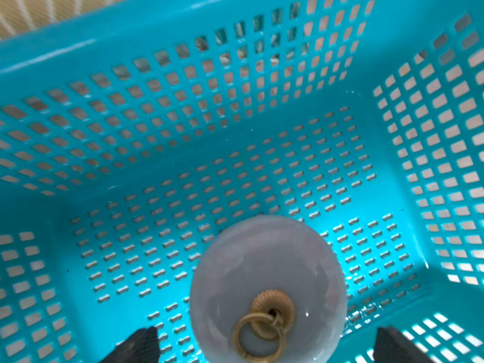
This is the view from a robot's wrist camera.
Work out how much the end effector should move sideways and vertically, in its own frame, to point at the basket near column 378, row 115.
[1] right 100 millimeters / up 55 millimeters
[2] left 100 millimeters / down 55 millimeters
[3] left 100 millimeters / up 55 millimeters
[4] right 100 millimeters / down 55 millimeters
1
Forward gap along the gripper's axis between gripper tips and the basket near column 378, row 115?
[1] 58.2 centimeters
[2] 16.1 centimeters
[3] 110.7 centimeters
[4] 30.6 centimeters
2
